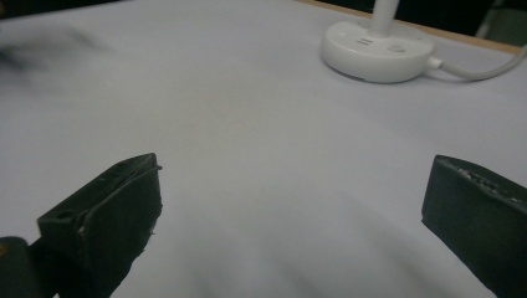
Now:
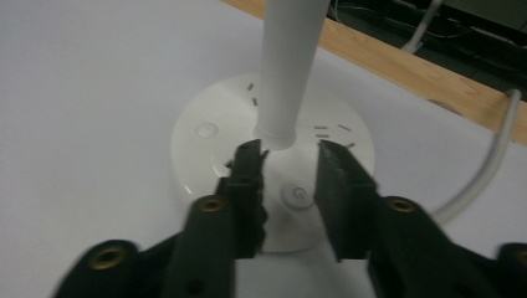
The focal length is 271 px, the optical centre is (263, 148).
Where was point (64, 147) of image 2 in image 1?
[258, 53]
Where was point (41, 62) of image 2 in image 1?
[230, 28]
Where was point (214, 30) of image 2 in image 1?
[320, 17]
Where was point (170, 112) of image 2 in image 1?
[308, 44]
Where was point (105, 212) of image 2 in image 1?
[290, 71]
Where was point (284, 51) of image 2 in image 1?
out of view
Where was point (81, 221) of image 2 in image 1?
[280, 73]
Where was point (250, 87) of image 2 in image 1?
[359, 23]
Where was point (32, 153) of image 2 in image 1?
[244, 55]
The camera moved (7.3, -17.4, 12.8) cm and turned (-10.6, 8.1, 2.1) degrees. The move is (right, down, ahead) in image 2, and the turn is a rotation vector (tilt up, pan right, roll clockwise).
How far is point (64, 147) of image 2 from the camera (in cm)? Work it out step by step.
Match in image 1: (258, 53)
Lens distortion: small
With the camera's turn undone = (258, 53) rotated by (10.6, -8.1, -2.1) degrees = (212, -9)
Disparity in y = -9 - 147 = -156 px
Pixels from centre = -9 - 148 = -157 px
Depth = (focal length * move down - pixels from centre * move ahead) / disparity = (271 * (-17.4) - (-157) * 12.8) / (-156) = (-4715.4 - (-2009.6)) / (-156) = -2705.8 / (-156) = 17.3 cm
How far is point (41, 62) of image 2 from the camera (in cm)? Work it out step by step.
Match in image 1: (230, 28)
Lens distortion: small
With the camera's turn undone = (230, 28) rotated by (10.6, -8.1, -2.1) degrees = (178, -41)
Disparity in x = 178 - 41 = 137 px
Pixels from centre = 178 - 263 = -85 px
Depth = (focal length * move right - pixels from centre * move ahead) / disparity = (271 * 7.3 - (-85) * 12.8) / 137 = (1978.3 - (-1088)) / 137 = 3066.3 / 137 = 22.4 cm
